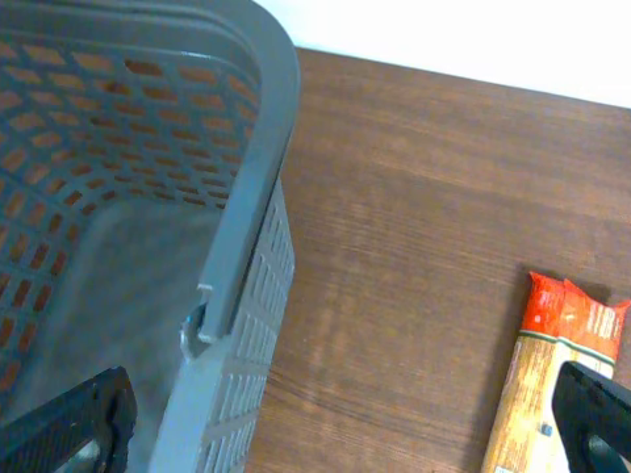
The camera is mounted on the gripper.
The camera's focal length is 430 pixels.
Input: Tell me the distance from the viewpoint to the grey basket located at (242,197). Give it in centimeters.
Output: Depth: 18.4 cm.
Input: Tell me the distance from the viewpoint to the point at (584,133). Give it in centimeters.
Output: Depth: 47.4 cm.
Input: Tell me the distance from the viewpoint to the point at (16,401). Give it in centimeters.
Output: Depth: 42.5 cm.
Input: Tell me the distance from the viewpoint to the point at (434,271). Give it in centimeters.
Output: Depth: 44.5 cm.
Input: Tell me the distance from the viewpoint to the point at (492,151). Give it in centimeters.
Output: Depth: 48.4 cm.
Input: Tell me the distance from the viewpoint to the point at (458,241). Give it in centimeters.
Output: Depth: 45.3 cm.
